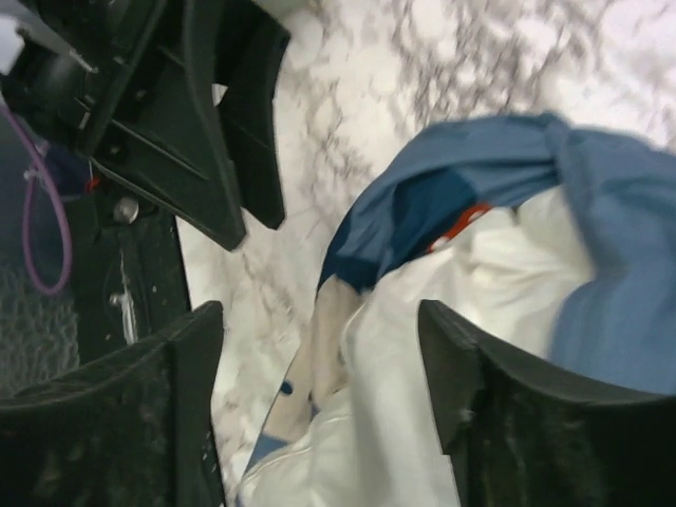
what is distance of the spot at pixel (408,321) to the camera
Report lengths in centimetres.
24
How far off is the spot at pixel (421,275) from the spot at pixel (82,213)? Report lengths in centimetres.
42
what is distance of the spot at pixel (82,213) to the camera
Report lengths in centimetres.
48
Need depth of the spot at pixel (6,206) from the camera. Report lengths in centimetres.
49
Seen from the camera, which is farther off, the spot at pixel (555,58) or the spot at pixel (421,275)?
spot at pixel (555,58)
